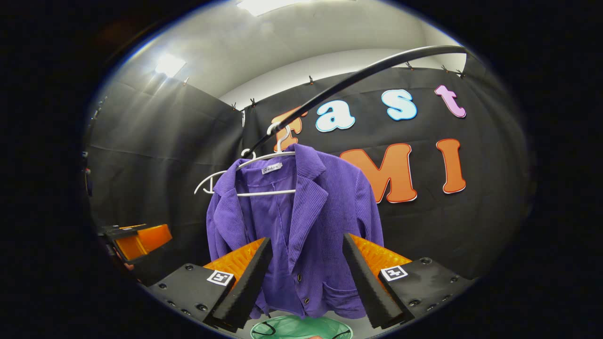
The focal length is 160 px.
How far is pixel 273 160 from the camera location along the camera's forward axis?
15.15 inches

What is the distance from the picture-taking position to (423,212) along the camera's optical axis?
1.773ft

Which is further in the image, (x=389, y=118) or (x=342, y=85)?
(x=389, y=118)

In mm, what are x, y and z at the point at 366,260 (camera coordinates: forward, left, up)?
(87, -47, -73)

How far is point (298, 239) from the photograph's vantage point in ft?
0.91

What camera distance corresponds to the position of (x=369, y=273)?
68 mm

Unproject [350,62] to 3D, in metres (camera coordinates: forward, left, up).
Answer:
(1.023, -0.460, 1.214)

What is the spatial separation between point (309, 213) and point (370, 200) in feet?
0.47

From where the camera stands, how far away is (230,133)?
1.00 meters

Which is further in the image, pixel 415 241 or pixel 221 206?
pixel 415 241

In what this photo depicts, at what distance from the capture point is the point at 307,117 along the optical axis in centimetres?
90.3

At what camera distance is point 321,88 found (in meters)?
0.88

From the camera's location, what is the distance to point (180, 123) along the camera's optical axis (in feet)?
2.13

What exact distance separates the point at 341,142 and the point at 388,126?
0.29 m

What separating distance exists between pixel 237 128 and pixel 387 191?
3.705 feet

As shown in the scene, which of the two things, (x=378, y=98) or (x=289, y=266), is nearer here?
(x=289, y=266)

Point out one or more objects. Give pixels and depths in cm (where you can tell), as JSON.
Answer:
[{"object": "black rail", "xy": [358, 78], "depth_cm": 18.9}, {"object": "purple jacket", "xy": [320, 226], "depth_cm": 31.1}, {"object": "green laundry hamper", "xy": [301, 328]}]

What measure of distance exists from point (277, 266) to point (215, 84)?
2.45 m
